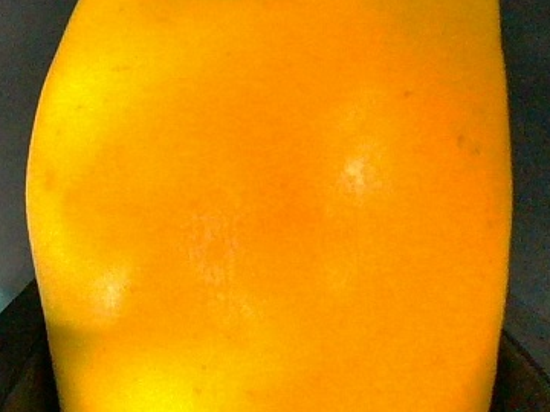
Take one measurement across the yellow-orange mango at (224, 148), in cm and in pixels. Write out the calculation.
Actual span ≈ 5.7 cm
Edge pixels: (29, 148), (509, 148)
Span in the image = 509 - 29 = 480 px
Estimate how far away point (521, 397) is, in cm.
7.0
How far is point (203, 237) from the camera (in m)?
0.063
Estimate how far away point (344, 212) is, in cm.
6.2
